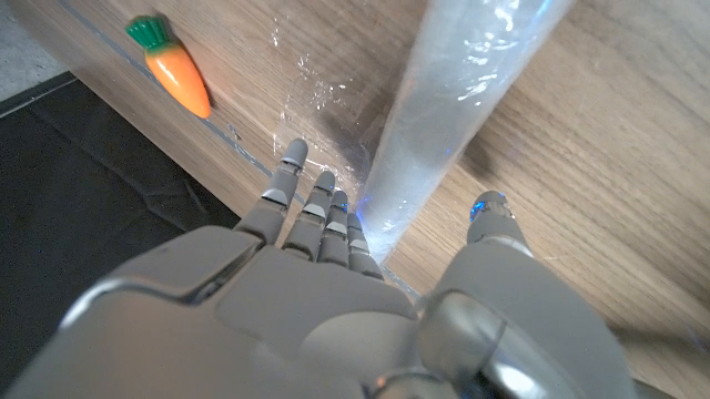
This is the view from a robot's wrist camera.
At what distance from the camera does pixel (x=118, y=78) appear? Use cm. 42.3
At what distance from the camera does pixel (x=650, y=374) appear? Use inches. 7.3
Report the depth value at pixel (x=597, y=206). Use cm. 13.4
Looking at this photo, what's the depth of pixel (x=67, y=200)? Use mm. 480
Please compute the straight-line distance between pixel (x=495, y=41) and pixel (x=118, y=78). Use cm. 59.4
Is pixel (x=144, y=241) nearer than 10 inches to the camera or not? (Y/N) N.
